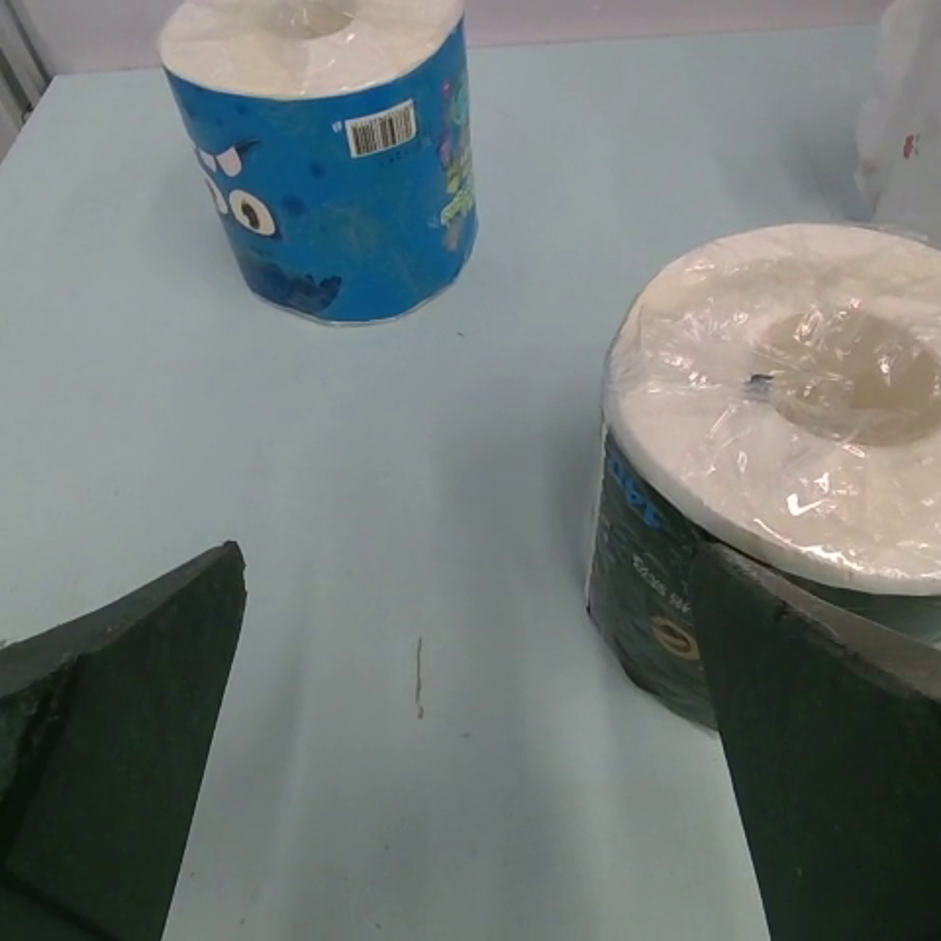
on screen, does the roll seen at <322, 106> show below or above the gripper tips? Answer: above
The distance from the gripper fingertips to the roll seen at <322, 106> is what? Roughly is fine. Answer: 172 mm
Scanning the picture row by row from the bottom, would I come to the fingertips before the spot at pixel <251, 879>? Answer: no
